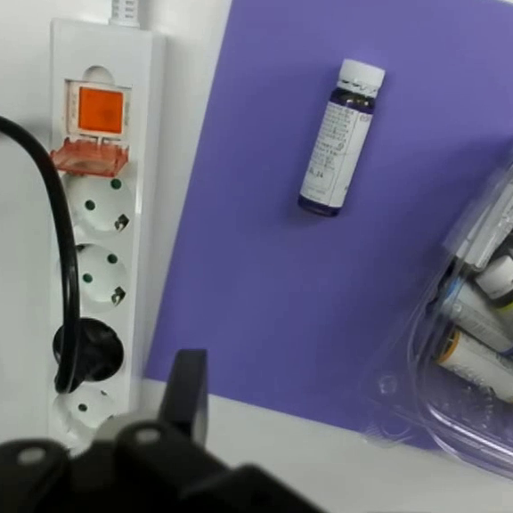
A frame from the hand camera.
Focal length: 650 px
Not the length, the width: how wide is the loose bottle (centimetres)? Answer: ~2.4 cm
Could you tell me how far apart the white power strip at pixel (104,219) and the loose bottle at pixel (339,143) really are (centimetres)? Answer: ~13.0 cm
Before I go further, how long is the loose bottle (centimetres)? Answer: ~7.7 cm
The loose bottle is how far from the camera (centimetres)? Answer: ~33.4 cm
